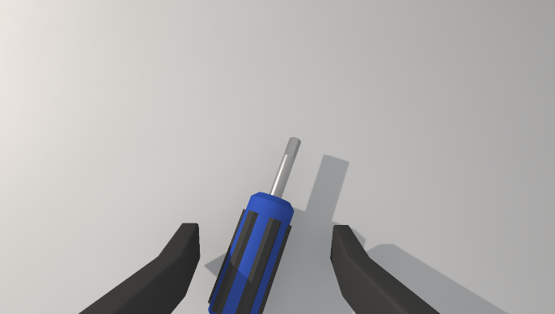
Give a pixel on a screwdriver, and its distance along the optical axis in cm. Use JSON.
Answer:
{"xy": [254, 254], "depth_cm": 12.8}

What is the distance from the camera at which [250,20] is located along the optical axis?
0.18 m

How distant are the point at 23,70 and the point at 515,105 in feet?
0.94

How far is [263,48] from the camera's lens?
0.18 metres

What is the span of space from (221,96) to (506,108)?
6.61 inches

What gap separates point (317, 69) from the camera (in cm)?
17.7

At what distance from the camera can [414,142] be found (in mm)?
166

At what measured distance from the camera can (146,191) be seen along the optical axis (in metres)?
0.16

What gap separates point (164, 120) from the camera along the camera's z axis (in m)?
0.17

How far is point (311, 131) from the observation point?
0.17m

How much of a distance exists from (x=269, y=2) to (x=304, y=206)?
0.420ft

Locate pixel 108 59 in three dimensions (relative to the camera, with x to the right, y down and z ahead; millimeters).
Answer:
(-98, -56, 176)

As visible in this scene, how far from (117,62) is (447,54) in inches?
7.78

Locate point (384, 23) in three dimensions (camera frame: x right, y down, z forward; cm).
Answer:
(6.8, -8.4, 18.6)

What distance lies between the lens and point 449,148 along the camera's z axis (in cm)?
16.6
